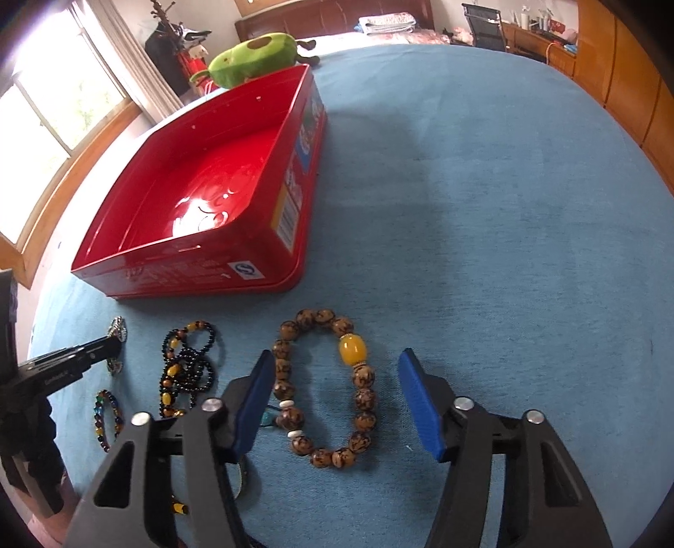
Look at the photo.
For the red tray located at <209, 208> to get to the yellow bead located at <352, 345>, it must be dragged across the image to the right.
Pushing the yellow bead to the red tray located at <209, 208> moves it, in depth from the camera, farther
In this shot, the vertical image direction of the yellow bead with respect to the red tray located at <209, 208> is down.
